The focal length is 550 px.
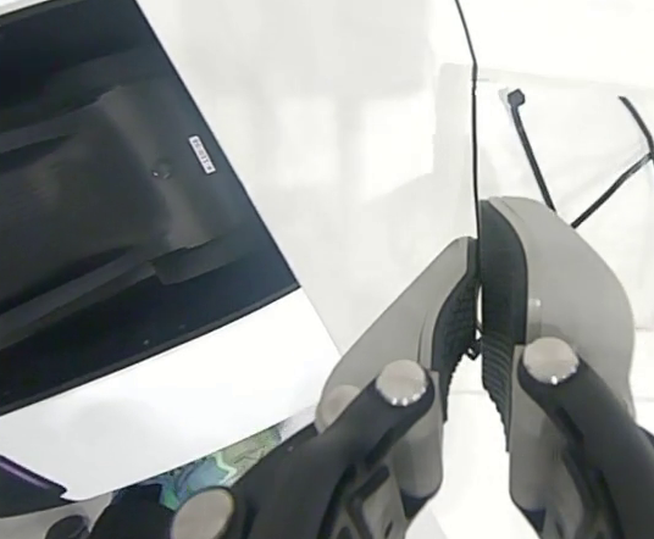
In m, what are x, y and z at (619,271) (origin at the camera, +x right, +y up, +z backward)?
(0.106, -0.001, -0.178)

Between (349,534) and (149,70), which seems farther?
(149,70)

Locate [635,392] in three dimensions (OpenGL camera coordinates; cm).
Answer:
(12.1, -4.9, -19.5)

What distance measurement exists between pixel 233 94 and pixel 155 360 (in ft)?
1.497

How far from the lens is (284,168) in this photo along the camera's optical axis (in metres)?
0.184

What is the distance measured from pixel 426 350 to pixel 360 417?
0.018 meters

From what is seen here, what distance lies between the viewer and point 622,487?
0.064 meters

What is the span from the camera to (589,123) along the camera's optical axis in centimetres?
16.1

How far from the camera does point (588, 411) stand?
75 millimetres

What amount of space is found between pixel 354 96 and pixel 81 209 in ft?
1.578

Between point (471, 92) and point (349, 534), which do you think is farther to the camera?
point (471, 92)

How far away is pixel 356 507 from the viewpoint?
77 millimetres

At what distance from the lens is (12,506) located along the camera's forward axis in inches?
27.96

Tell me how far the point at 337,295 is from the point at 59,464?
0.564 m

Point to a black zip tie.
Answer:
(467, 53)

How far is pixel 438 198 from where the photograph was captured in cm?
17.9

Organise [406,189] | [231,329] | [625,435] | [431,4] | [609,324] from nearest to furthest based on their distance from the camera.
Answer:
[625,435] → [609,324] → [431,4] → [406,189] → [231,329]

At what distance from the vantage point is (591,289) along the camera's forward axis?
94 mm
